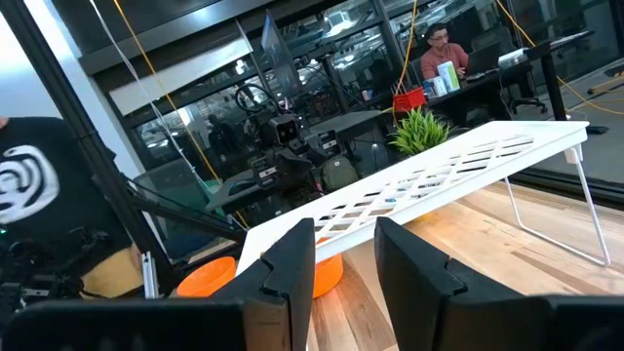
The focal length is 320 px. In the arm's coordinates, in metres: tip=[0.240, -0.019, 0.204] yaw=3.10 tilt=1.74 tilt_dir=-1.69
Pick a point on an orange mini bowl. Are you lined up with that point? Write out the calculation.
Orange mini bowl: at (328, 269)
Spot straight below the gripper: below the picture
Gap right in the picture ≈ -0.064 m
Gap up in the picture ≈ 0.344 m
Picture right, in the arm's axes = (cos(yaw), sin(yaw)) = (cos(3.10), sin(3.10)) = (-0.999, 0.042)
Picture up, in the arm's axes = (-sin(yaw), cos(yaw)) = (-0.042, -0.999)
Move = gap right · picture right + gap up · picture up = -0.064 · (-0.999, 0.042) + 0.344 · (-0.042, -0.999) = (0.049, -0.346) m
Goal = tip + move = (0.240, -0.019) + (0.049, -0.346) = (0.289, -0.365) m
Length of the move = √(0.049² + (-0.346)²) = 0.349 m
Lined up (within 0.02 m)? 0.349 ≥ 0.02, so no
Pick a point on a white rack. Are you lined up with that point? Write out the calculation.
White rack: at (478, 159)
Spot straight below the gripper: below the picture
Gap right in the picture ≈ 0.151 m
Gap up in the picture ≈ 0.230 m
Picture right, in the arm's axes = (cos(yaw), sin(yaw)) = (cos(3.10), sin(3.10)) = (-0.999, 0.042)
Picture up, in the arm's axes = (-sin(yaw), cos(yaw)) = (-0.042, -0.999)
Move = gap right · picture right + gap up · picture up = 0.151 · (-0.999, 0.042) + 0.230 · (-0.042, -0.999) = (-0.161, -0.223) m
Goal = tip + move = (0.240, -0.019) + (-0.161, -0.223) = (0.079, -0.242) m
Length of the move = √((-0.161)² + (-0.223)²) = 0.275 m
Lined up (within 0.02 m)? 0.275 ≥ 0.02, so no
